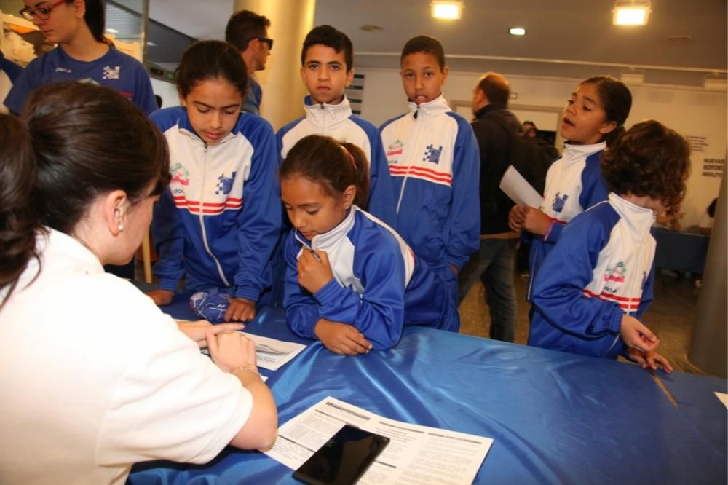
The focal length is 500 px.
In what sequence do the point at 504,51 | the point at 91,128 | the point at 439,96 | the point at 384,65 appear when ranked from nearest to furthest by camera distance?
1. the point at 91,128
2. the point at 439,96
3. the point at 504,51
4. the point at 384,65

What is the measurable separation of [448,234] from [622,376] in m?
1.02

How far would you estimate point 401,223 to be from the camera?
7.58ft

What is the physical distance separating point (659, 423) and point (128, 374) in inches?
45.5

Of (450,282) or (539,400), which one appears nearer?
(539,400)

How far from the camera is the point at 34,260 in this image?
74 centimetres

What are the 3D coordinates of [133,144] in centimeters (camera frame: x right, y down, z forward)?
(-38, -16, 83)

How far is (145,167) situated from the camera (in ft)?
2.82

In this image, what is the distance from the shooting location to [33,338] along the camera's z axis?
2.24ft

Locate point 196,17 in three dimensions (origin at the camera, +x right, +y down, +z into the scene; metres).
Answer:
(-2.68, -3.60, 7.99)

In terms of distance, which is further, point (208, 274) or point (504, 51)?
point (504, 51)

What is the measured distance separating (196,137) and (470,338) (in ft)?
3.88

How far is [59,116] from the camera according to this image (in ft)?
2.50

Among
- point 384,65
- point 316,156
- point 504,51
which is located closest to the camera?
point 316,156

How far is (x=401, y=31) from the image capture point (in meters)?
7.53

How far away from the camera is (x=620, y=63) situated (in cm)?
805

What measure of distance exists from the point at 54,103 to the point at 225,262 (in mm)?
1156

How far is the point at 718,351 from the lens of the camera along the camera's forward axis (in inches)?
147

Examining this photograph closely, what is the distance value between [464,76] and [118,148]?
10226 mm

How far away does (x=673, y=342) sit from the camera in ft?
14.2

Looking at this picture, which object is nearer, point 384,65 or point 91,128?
point 91,128

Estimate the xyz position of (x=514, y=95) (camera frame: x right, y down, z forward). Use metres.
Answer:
(2.99, -2.94, 9.93)

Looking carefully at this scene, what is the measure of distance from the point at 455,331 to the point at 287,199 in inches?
35.5
